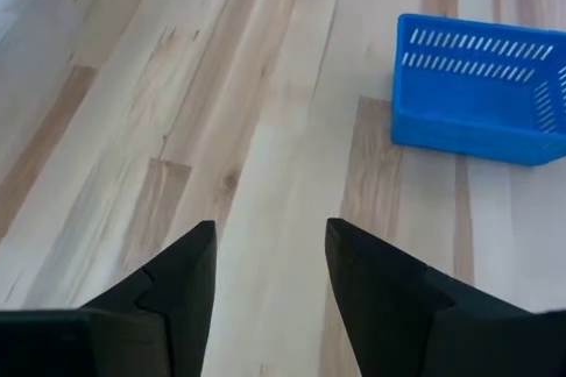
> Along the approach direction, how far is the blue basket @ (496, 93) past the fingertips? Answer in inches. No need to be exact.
11
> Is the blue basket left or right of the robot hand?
right
